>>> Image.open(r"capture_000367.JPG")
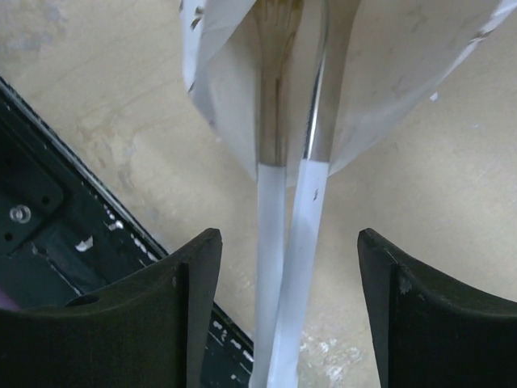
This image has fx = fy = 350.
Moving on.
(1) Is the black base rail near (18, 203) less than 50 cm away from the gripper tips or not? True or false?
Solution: true
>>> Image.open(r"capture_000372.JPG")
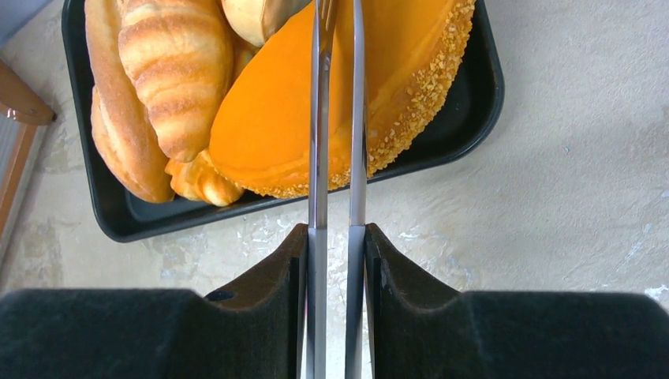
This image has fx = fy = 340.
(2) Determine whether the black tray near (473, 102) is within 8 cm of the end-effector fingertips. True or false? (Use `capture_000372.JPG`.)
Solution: false
